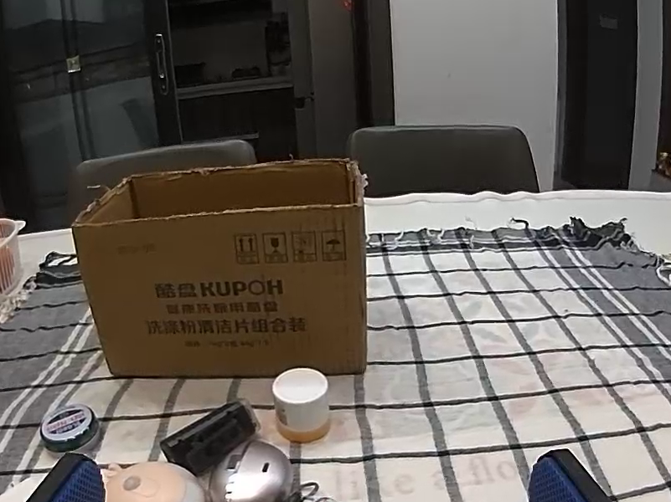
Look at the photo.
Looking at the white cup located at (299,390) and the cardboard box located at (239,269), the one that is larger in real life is the cardboard box.
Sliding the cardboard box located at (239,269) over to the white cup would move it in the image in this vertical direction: down.
